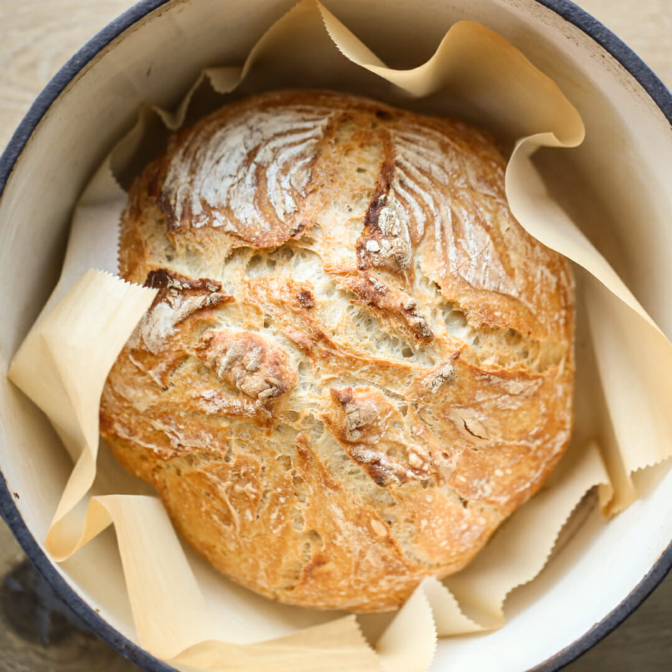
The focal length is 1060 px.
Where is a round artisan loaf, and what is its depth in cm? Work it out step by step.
Position in the image: (338, 349)
Edge pixels: (297, 91), (382, 611)
Span in the image = sqrt((382 - 297)**2 + (611 - 91)**2) = 527 px
True span ~ 21.0 cm
Depth = focal length * true span / span in the image = 1060 * 21.0 / 527 = 42.2 cm
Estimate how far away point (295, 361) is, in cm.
41.0
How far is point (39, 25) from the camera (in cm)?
46.8
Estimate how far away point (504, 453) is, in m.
0.43
